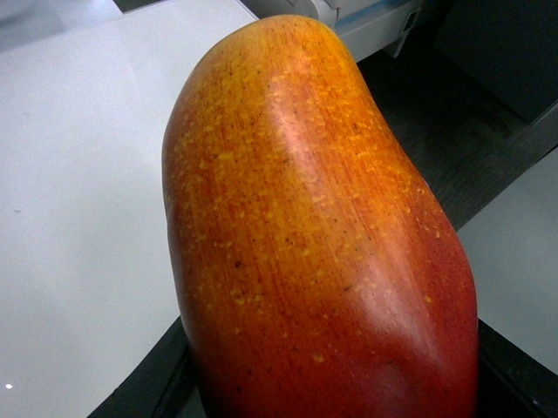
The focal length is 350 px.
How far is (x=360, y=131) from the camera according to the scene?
0.068 meters

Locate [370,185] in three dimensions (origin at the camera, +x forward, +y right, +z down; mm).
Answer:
(63, 15, -6)

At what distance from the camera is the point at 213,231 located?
0.204 feet

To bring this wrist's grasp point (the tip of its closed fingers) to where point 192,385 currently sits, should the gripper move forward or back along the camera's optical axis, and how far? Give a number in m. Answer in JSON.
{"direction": "back", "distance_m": 0.026}

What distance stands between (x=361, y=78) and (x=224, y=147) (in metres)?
0.039

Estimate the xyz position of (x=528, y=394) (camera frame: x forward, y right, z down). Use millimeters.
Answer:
(62, 43, 32)

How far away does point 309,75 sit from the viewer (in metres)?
0.070

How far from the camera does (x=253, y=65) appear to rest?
0.070m

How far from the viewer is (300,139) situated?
63mm

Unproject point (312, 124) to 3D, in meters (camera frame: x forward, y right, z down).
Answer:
(0.065, 0.004, -0.017)

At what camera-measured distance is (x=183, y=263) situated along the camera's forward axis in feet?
0.218

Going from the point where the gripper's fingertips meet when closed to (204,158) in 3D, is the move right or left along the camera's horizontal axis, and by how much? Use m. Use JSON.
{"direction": "left", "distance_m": 0.024}

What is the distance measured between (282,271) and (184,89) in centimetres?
4.9

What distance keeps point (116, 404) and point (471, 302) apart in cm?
6.8

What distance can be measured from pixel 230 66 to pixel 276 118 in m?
0.017

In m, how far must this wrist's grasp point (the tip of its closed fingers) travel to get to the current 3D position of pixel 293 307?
0.045

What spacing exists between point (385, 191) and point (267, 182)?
0.022 m

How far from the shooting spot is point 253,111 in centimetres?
6.6

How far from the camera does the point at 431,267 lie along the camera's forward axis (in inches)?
2.49

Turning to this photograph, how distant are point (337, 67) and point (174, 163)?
0.131 ft

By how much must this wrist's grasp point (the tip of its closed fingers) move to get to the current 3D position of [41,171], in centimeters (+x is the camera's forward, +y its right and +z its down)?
(14.2, -18.0, -5.4)

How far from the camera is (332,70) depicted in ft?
0.243
